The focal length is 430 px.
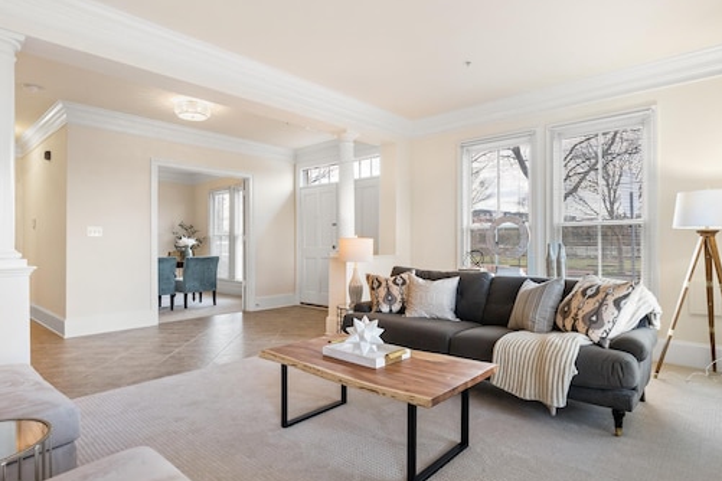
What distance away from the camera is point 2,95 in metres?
2.81

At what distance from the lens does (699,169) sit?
387cm

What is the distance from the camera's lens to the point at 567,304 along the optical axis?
3011 millimetres

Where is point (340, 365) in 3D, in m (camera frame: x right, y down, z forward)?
(-0.11, 0.68, 2.36)

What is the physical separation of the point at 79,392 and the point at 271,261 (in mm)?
4231

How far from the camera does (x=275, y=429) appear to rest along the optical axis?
2527 millimetres

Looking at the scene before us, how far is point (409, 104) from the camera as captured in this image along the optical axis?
5224 millimetres

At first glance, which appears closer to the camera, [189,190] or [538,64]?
[538,64]

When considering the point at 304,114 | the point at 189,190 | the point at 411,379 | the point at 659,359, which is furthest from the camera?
the point at 189,190

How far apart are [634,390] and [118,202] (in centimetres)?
568

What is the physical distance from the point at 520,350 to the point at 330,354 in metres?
1.23

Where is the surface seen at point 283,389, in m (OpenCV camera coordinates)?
(-0.47, 0.89, 2.57)

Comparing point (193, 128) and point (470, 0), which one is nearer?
point (470, 0)

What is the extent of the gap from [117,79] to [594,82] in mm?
4795

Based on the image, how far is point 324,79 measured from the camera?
4445mm

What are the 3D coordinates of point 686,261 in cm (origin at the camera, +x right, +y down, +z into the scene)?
(295, 19, 394)

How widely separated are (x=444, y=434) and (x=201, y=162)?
207 inches

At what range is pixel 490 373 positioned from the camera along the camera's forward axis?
7.45ft

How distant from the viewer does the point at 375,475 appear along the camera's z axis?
2.03 m

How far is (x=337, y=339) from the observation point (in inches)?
115

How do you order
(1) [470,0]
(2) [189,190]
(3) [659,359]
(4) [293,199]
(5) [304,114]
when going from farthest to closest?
(2) [189,190], (4) [293,199], (5) [304,114], (3) [659,359], (1) [470,0]

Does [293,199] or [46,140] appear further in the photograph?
[293,199]

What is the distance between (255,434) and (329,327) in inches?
111
